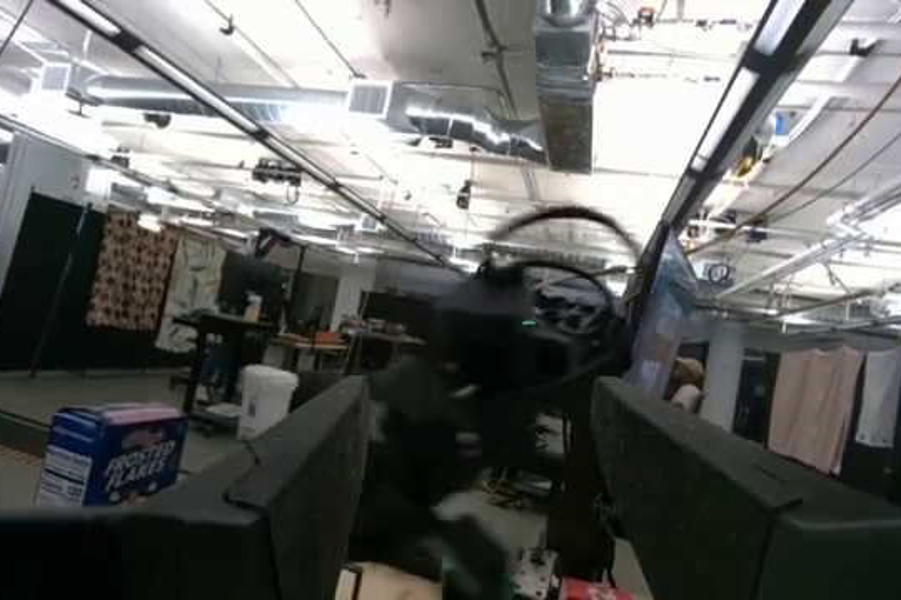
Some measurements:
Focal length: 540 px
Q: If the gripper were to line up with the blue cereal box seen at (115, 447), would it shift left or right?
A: Left
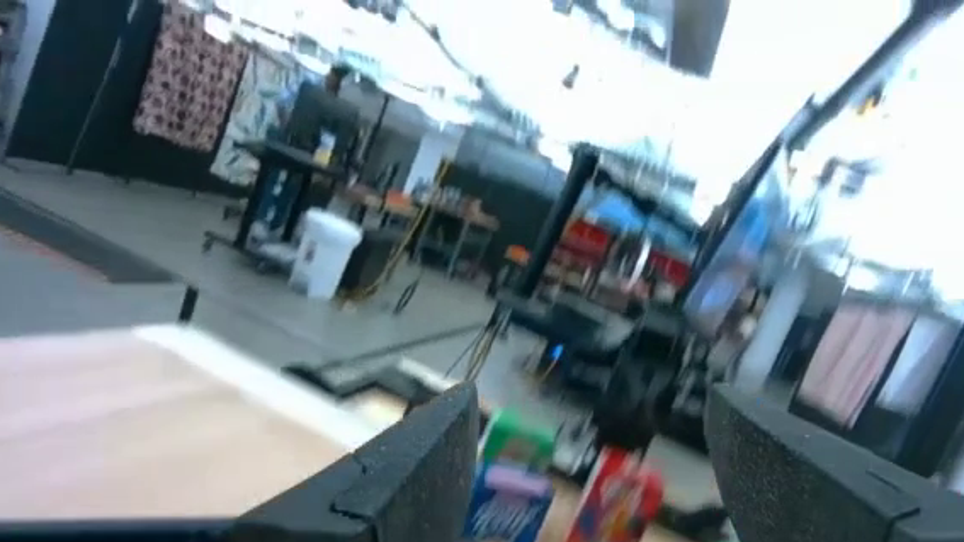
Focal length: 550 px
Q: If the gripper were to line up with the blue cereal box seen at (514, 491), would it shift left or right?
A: Left
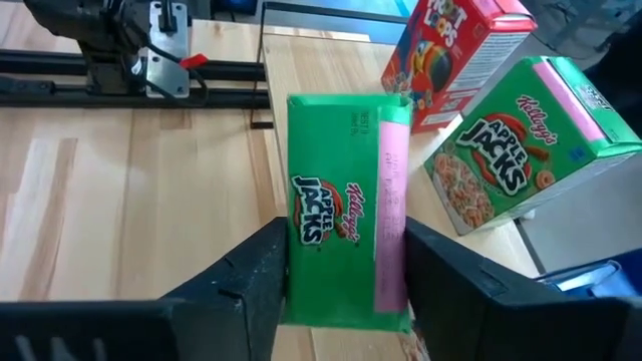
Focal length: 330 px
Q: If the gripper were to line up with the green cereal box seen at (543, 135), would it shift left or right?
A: Right
